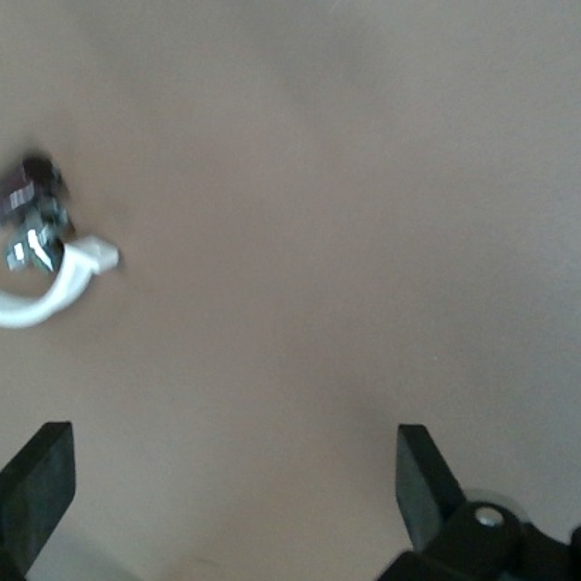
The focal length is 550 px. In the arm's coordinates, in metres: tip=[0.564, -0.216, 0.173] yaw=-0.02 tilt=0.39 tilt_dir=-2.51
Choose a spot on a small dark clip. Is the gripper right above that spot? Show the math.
Small dark clip: at (26, 191)
Where the gripper would land: (343, 262)
Offset right in the image ≈ -0.204 m
Offset up in the image ≈ 0.038 m
Image right, in the arm's axes = (cos(yaw), sin(yaw)) = (cos(-0.02), sin(-0.02)) = (1.000, -0.020)
Image up, in the arm's axes = (-sin(yaw), cos(yaw)) = (0.020, 1.000)
Move = offset right · image right + offset up · image up = -0.204 · (1.000, -0.020) + 0.038 · (0.020, 1.000) = (-0.203, 0.042) m
New position = tip + move = (0.564, -0.216) + (-0.203, 0.042) = (0.361, -0.174) m
Length of the move = √((-0.203)² + 0.042²) = 0.207 m
Lined up (within 0.02 m)? 0.207 ≥ 0.02, so no
